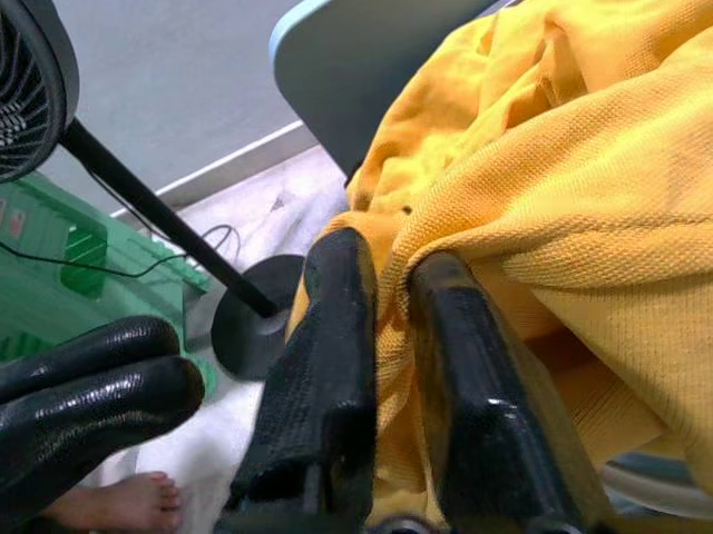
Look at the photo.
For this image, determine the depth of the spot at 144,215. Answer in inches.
roughly 28 inches
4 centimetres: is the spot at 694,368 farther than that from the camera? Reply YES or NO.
YES
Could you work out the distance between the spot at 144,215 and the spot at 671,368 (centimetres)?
roughly 75 centimetres
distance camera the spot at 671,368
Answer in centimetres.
roughly 8 centimetres
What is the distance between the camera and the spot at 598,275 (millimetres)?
roughly 80 millimetres
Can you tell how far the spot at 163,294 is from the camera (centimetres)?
roughly 98 centimetres
